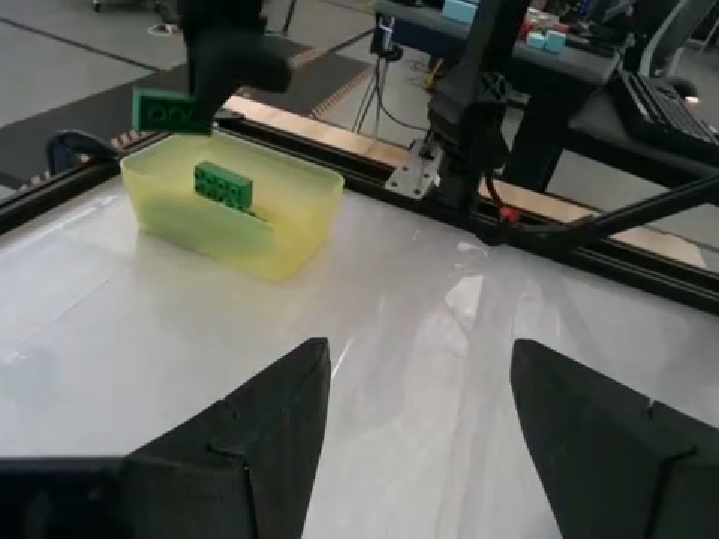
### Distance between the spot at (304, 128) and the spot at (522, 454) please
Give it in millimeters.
About 553 millimeters.

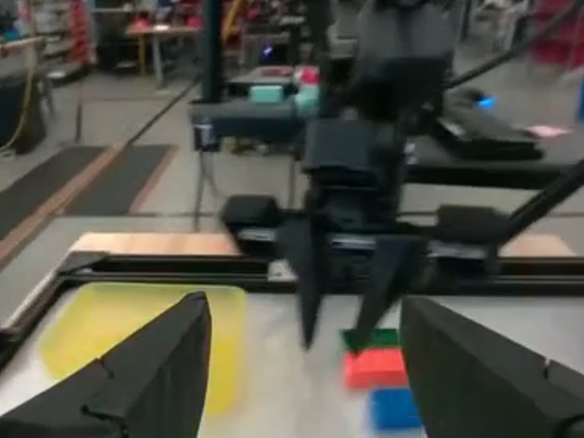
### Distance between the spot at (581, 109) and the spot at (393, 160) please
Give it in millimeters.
About 4331 millimeters.

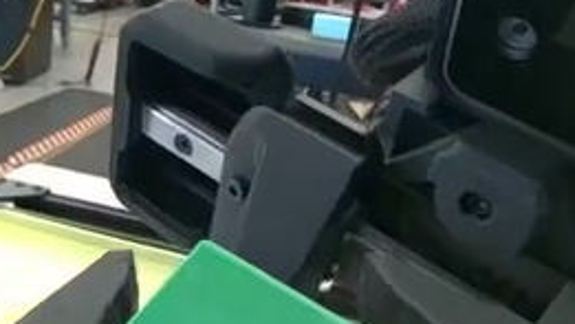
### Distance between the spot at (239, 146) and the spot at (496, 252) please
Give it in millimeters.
About 58 millimeters.

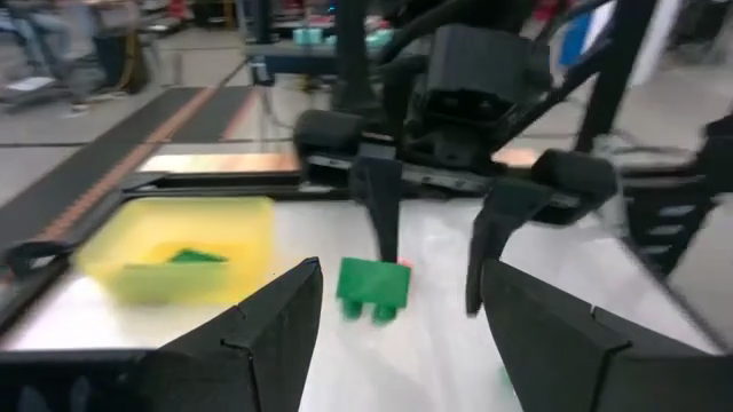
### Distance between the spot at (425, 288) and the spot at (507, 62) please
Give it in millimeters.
About 306 millimeters.

